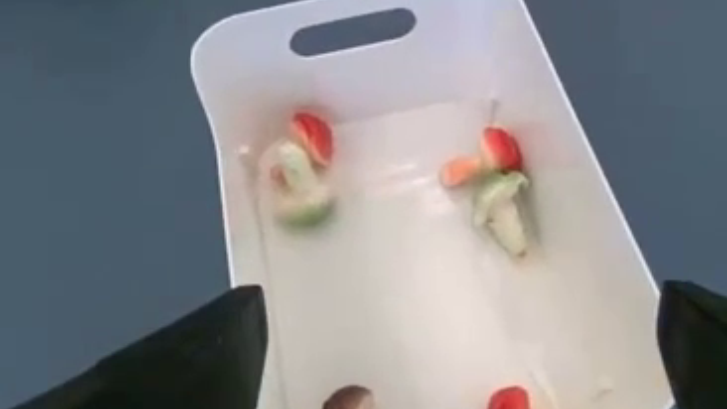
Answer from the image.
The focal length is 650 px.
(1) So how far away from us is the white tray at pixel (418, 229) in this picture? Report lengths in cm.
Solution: 30.2cm
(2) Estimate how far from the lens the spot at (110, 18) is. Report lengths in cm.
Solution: 39.9cm
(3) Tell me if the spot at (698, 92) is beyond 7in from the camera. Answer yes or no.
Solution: yes
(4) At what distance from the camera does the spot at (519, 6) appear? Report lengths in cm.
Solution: 26.3cm
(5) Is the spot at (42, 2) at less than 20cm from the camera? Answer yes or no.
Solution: no
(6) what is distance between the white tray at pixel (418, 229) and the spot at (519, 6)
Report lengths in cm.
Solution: 10.8cm
